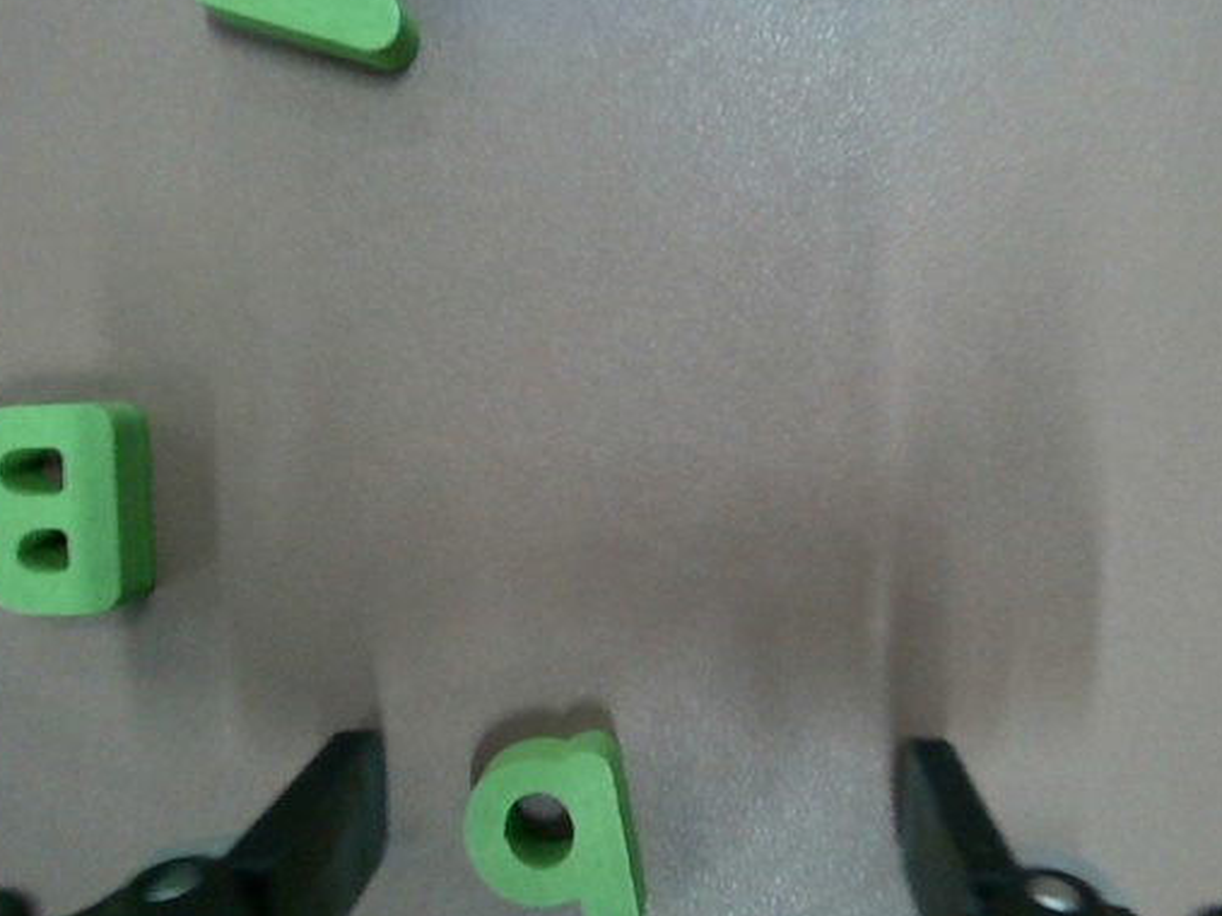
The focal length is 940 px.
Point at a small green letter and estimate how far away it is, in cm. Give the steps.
Location: (51, 478)
Opposite edges: (45, 407), (55, 616)
Apparent span = √((55 − 45)² + (616 − 407)²) = 209 px
True span ≈ 3.1 cm
Depth = focal length × true span ÷ apparent span = 940 × 3.1 ÷ 209 = 13.9 cm
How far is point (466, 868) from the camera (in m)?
0.151
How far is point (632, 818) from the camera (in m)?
0.150
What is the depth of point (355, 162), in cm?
14.1
